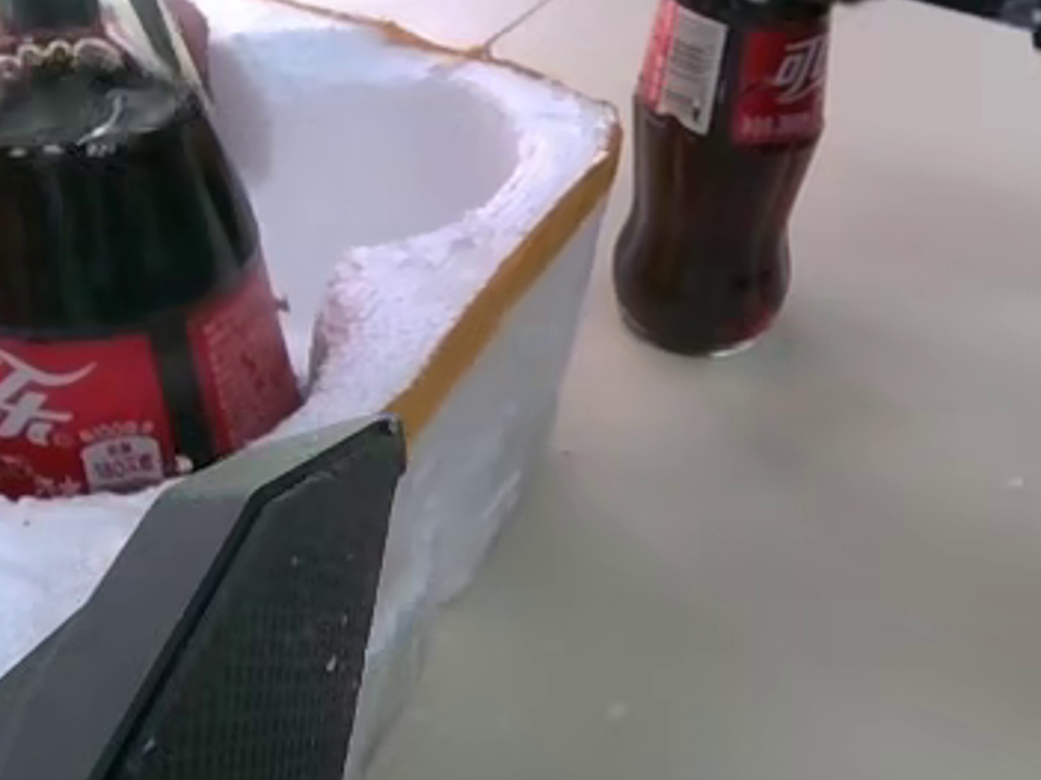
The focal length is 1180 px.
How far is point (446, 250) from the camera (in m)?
0.217
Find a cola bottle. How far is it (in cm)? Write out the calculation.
Location: (728, 111)
Edge pixels: (656, 20), (824, 41)
Apparent size = sqrt((824 - 656)**2 + (41 - 20)**2) = 169 px
Physical size ~ 4.5 cm
Distance = focal length * physical size / apparent size = 1180 * 4.5 / 169 = 31.4 cm
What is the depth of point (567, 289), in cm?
27.5
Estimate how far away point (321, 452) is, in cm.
8.8
